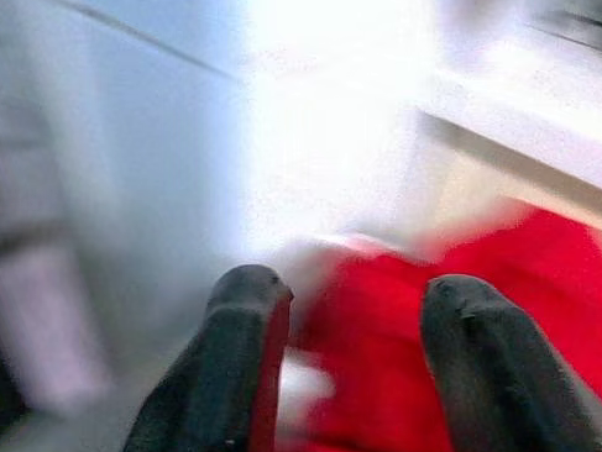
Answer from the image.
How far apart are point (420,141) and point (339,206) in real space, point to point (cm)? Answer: 11 centimetres
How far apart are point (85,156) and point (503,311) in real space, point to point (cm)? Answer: 30 centimetres
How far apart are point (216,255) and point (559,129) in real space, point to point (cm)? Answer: 26 centimetres
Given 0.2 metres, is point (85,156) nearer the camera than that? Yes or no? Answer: no
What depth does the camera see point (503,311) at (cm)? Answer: 8 centimetres
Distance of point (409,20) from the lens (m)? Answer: 0.31 metres
